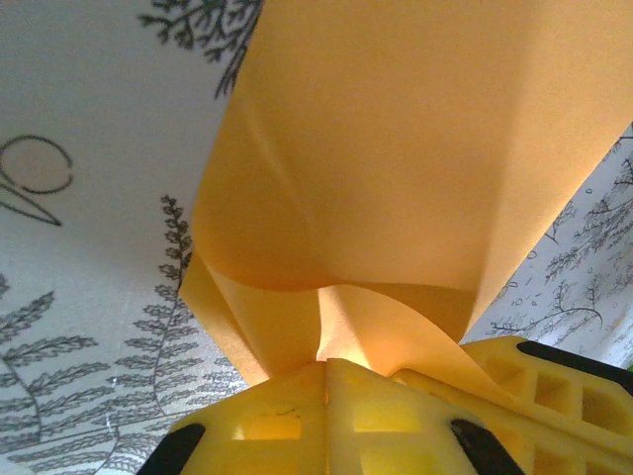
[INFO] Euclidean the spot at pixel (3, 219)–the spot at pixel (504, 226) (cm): 10.6
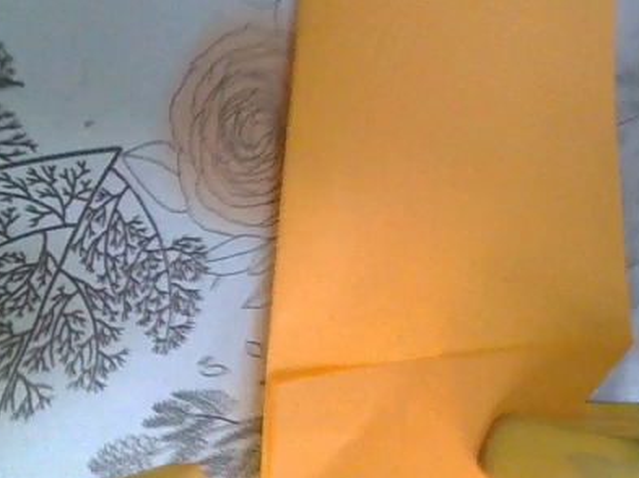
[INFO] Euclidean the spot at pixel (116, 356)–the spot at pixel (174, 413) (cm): 1.9
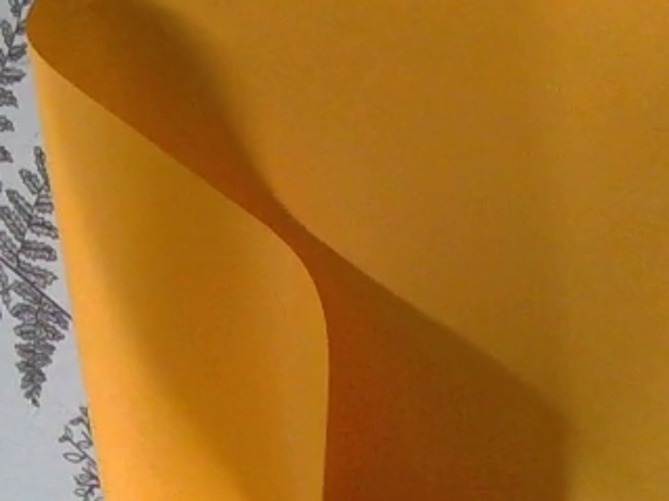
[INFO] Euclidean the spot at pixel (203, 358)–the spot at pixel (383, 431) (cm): 2.5
